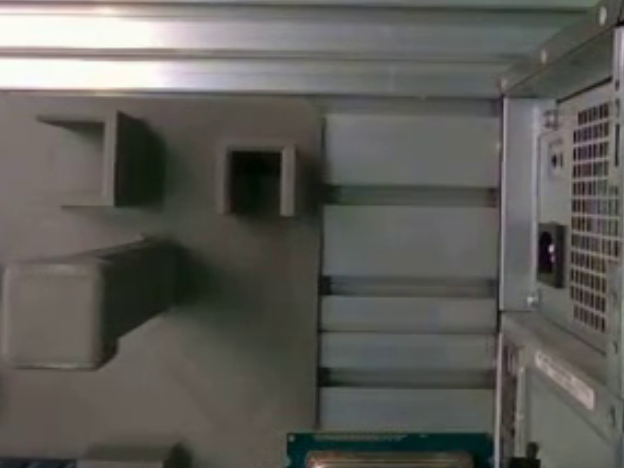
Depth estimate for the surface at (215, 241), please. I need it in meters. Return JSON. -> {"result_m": 0.378}
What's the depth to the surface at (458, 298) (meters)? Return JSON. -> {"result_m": 0.382}
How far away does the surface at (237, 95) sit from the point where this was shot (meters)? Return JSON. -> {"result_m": 0.381}
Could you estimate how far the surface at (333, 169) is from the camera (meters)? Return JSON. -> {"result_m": 0.381}
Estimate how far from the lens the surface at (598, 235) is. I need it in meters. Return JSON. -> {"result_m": 0.276}
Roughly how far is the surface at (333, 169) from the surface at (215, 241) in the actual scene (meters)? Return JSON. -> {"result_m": 0.060}
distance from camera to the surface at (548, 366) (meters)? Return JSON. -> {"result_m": 0.284}
